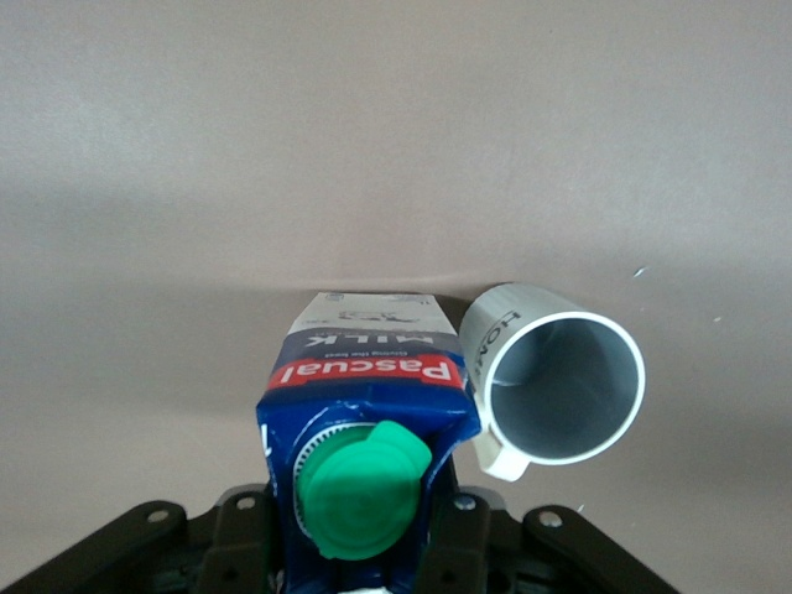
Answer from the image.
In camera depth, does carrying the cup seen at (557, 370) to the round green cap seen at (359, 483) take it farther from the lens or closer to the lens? closer
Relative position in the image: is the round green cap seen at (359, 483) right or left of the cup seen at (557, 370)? left
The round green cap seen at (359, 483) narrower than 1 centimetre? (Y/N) N.
